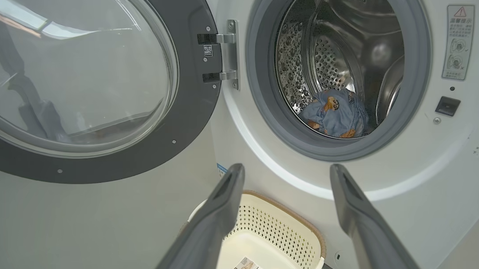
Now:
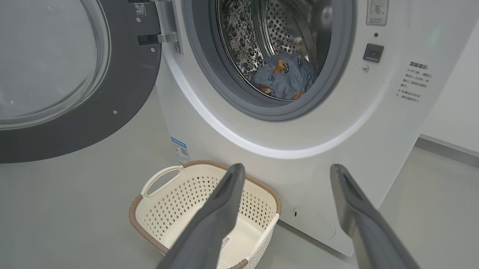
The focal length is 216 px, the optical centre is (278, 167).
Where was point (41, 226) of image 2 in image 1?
[90, 239]
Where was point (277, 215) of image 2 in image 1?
[322, 259]
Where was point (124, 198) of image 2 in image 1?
[167, 218]
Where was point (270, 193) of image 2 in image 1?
[313, 232]
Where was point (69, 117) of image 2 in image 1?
[133, 146]
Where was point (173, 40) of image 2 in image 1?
[232, 78]
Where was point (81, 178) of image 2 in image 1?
[129, 194]
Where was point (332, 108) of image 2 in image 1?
[393, 155]
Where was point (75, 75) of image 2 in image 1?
[144, 108]
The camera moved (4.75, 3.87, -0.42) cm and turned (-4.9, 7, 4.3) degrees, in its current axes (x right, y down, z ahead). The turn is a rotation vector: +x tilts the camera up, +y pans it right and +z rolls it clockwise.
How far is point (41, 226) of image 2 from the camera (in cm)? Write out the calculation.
In image 1: (90, 239)
Lens distortion: too large to triangulate
Depth by eye ≈ 54.0 cm
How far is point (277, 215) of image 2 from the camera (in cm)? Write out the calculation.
In image 1: (322, 259)
Lens distortion: small
With the camera's turn undone = (322, 259) rotated by (4.9, -7, -4.3) degrees = (300, 234)
Shift in x = 300 − 277 = 23 px
Pixels from centre = 300 − 278 = 22 px
Depth = (focal length × move right − pixels from centre × move ahead) / shift = (216 × 4.75 − 22 × (-0.42)) / 23 = (1026 − (-9.24)) / 23 = 1035.24 / 23 = 45.0 cm
